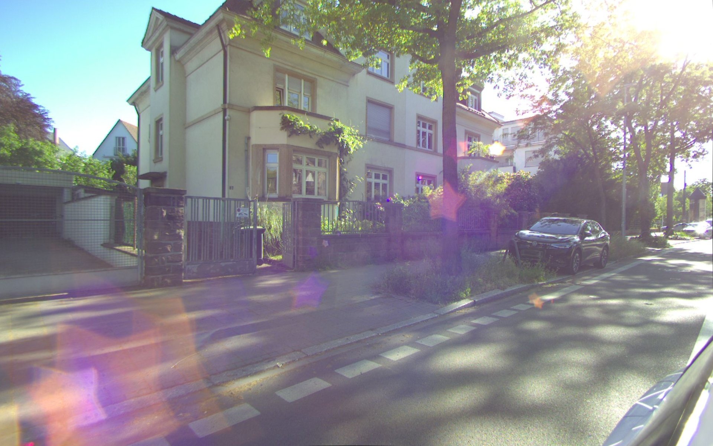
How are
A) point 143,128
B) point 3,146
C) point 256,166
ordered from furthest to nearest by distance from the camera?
point 3,146
point 143,128
point 256,166

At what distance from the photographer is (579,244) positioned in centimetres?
1072

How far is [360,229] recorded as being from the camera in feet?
35.1

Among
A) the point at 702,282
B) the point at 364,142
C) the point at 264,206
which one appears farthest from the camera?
the point at 364,142

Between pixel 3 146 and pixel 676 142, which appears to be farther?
pixel 676 142

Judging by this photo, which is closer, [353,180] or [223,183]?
[223,183]

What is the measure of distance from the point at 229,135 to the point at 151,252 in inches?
283

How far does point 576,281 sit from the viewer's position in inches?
366

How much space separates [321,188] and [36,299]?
37.4 feet

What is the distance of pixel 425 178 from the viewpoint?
19.1m

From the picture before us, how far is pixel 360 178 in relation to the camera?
1750 centimetres

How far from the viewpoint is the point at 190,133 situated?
623 inches

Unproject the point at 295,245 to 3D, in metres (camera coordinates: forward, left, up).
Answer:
(9.43, 1.44, -0.67)

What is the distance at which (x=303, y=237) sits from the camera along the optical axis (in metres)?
9.28

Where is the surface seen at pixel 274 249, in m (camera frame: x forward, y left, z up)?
(11.92, 2.49, -0.97)

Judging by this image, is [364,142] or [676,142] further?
[676,142]

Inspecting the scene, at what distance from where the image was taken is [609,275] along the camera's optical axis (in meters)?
10.3

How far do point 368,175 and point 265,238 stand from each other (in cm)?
997

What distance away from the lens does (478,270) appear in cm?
818

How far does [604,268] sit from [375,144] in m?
10.8

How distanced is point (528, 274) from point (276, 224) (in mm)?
7752

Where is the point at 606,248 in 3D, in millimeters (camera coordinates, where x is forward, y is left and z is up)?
(12374, -8549, -958)

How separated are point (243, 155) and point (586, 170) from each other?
25225 millimetres
